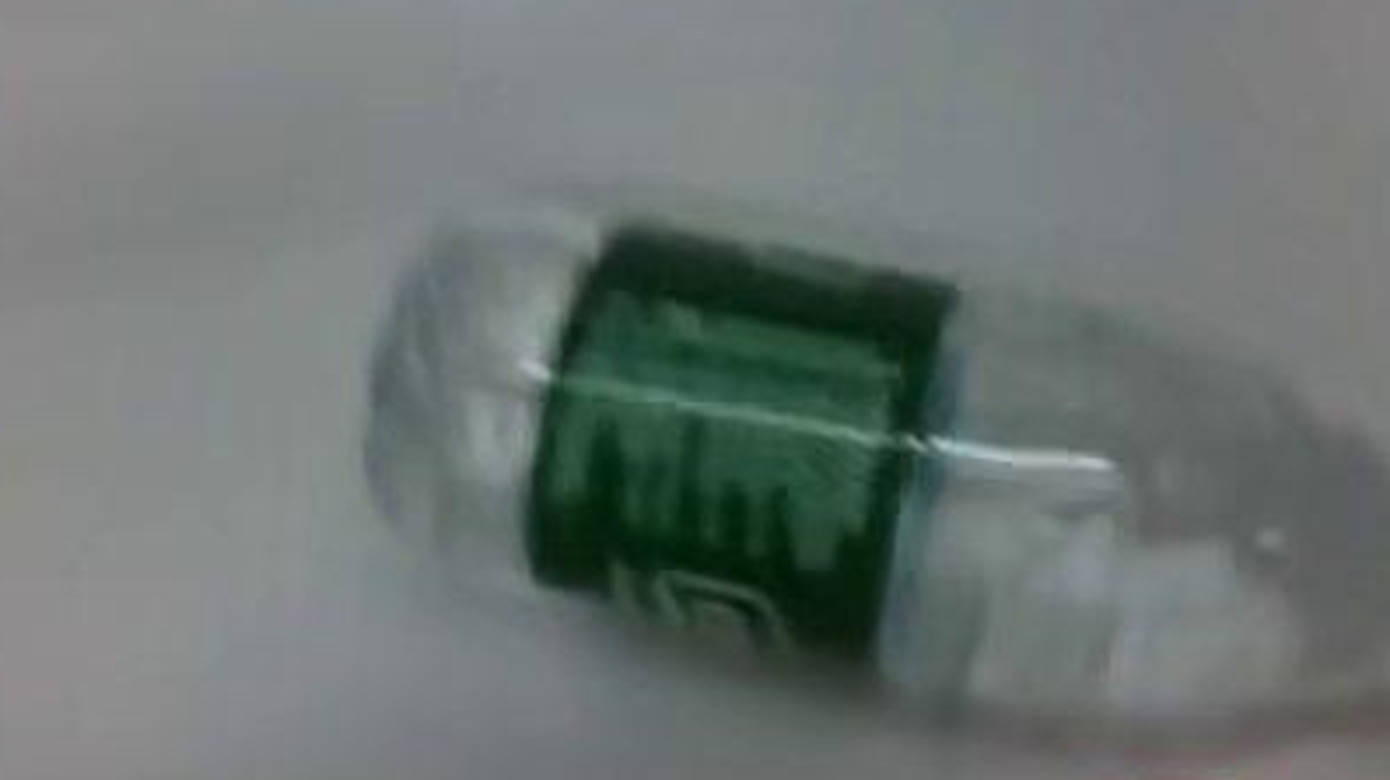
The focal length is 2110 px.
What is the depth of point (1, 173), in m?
0.410
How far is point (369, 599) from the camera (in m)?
0.354
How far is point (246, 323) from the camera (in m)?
0.386
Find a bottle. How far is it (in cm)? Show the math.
Position in the image: (992, 501)
Endpoints: (953, 704), (1034, 299)
Apparent size = √((1034 - 953)² + (704 - 299)²) = 413 px
Actual size ≈ 6.2 cm
Distance = focal length · actual size / apparent size = 2110 · 6.2 / 413 = 31.7 cm
